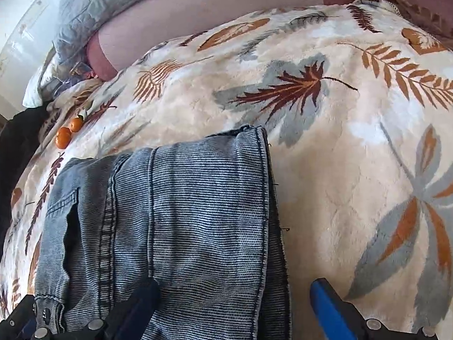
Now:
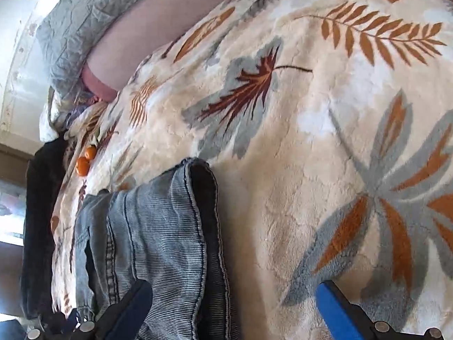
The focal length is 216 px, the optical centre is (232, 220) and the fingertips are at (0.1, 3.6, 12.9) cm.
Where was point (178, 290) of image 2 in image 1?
[220, 280]
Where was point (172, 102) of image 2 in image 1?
[201, 81]
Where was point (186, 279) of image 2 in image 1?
[235, 266]
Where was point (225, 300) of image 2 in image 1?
[287, 294]
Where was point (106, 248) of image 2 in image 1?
[103, 218]
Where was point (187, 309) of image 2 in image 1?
[245, 303]
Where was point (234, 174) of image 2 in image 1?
[281, 161]
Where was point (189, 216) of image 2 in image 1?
[256, 185]
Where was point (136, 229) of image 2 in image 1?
[166, 194]
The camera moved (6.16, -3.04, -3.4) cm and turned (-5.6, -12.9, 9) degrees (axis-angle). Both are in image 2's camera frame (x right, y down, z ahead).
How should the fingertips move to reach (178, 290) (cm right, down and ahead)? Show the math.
In image 1: (220, 280)
Lens distortion: small
Corrected for the turn = (220, 280) rotated by (5.6, 12.9, -9) degrees = (276, 256)
Shift in x = 276 - 178 = 98 px
Pixels from centre = 276 - 232 = 44 px
Depth = (focal length * move right - pixels from centre * move ahead) / shift = (216 * 6.16 - 44 * (-3.4)) / 98 = (1330.56 - (-149.6)) / 98 = 1480.16 / 98 = 15.1 cm
Right of the camera ≈ -4.0 cm
Down from the camera ≈ 5.2 cm
From the fingertips = (right, down, depth) - fingertips = (-4.0, 5.2, 15.1) - (0.1, 3.6, 12.9) = (-4.1, 1.6, 2.2) cm
If I closed now, would that point be between the fingertips? no
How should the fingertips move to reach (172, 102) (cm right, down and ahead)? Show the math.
In image 1: (201, 81)
Lens distortion: significant, but it mostly cancels in the depth
Corrected for the turn = (201, 81) rotated by (5.6, 12.9, -9) degrees = (225, 55)
Shift in x = 225 - 172 = 53 px
Pixels from centre = 225 - 232 = -7 px
Depth = (focal length * move right - pixels from centre * move ahead) / shift = (216 * 6.16 - (-7) * (-3.4)) / 53 = (1330.56 - 23.8) / 53 = 1306.76 / 53 = 24.7 cm
Right of the camera ≈ -8.0 cm
Down from the camera ≈ -15.6 cm
From the fingertips = (right, down, depth) - fingertips = (-8.0, -15.6, 24.7) - (0.1, 3.6, 12.9) = (-8.1, -19.2, 11.8) cm
If I closed now, would that point be between the fingertips? no
